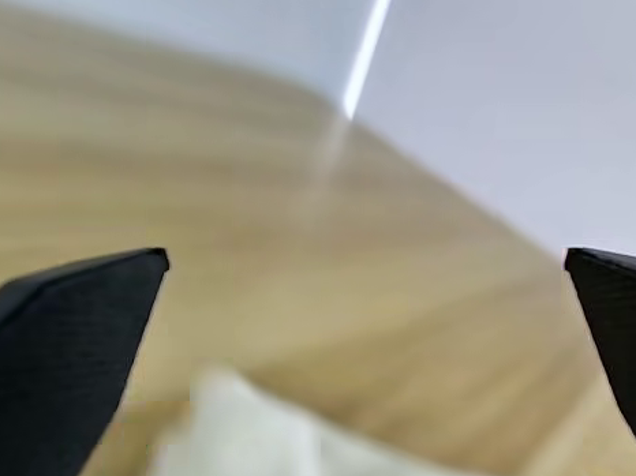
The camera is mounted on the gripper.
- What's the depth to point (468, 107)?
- approximately 673 mm
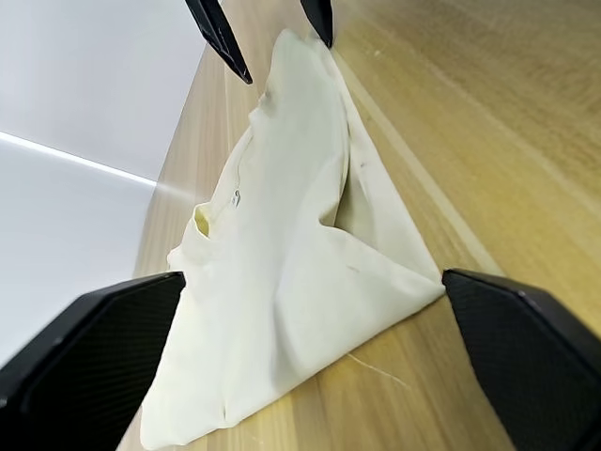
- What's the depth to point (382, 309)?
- approximately 113 mm
